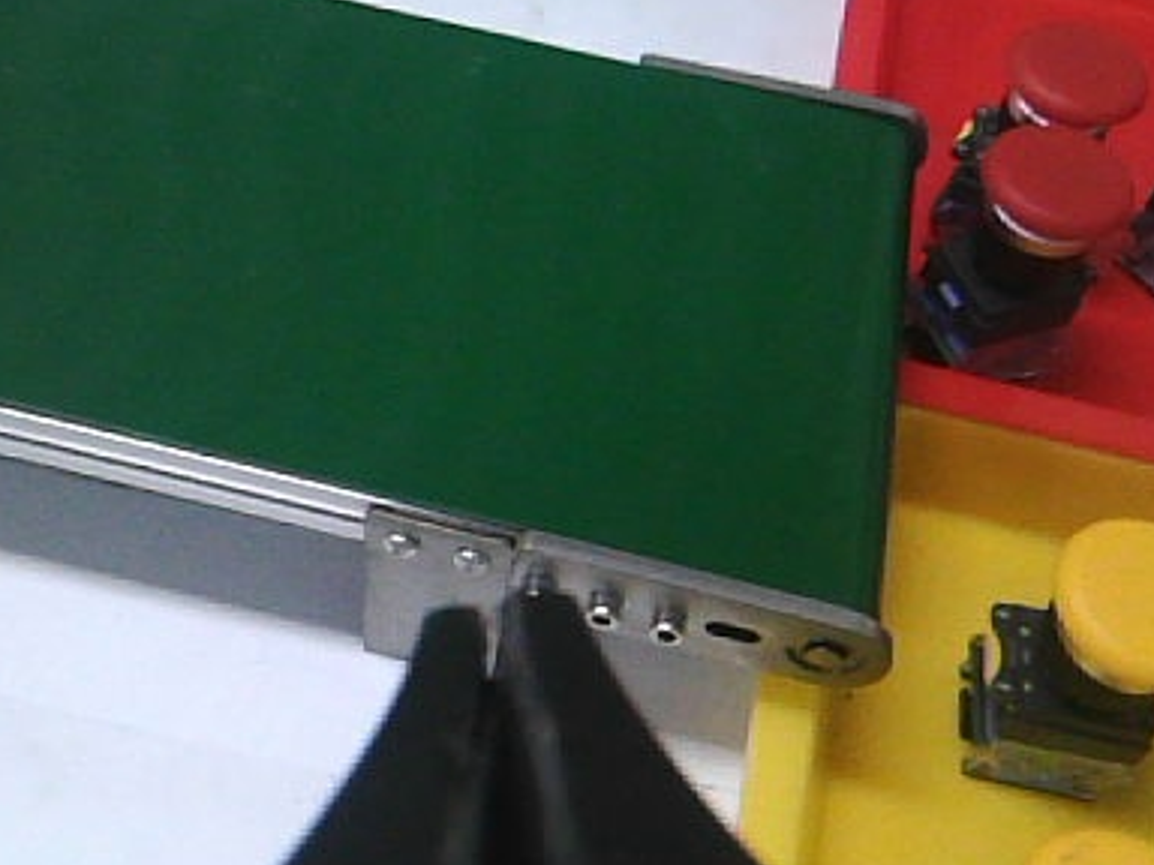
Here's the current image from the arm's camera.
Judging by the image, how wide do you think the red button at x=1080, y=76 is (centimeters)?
A gripper closing on the red button at x=1080, y=76 needs an opening of about 3.6 centimeters.
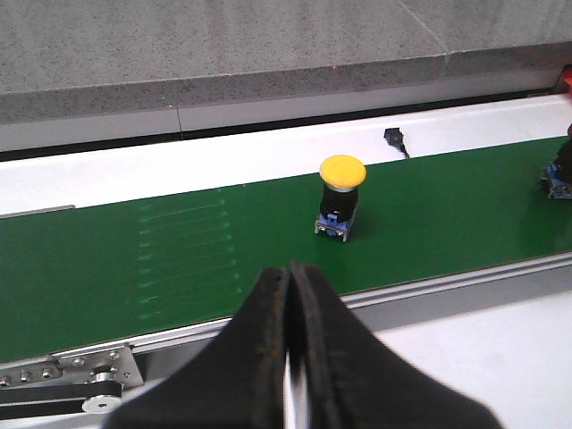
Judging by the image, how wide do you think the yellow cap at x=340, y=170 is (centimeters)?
A gripper closing on the yellow cap at x=340, y=170 needs an opening of about 3.5 centimeters.
